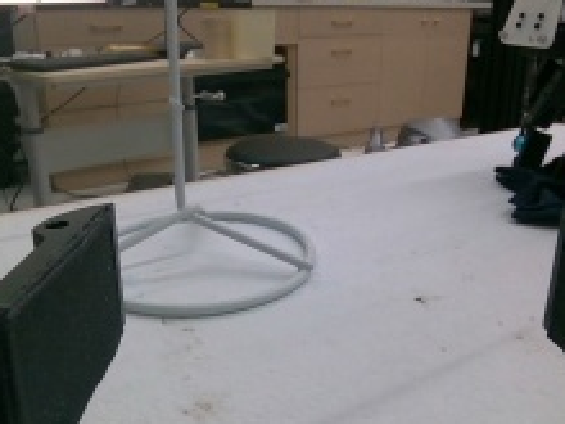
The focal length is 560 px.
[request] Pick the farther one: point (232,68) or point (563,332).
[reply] point (232,68)
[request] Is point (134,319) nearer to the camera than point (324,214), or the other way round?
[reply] point (134,319)
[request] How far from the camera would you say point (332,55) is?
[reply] ~304.9 cm
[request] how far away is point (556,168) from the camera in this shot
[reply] ~42.5 cm
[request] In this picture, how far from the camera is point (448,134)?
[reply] ~248.8 cm
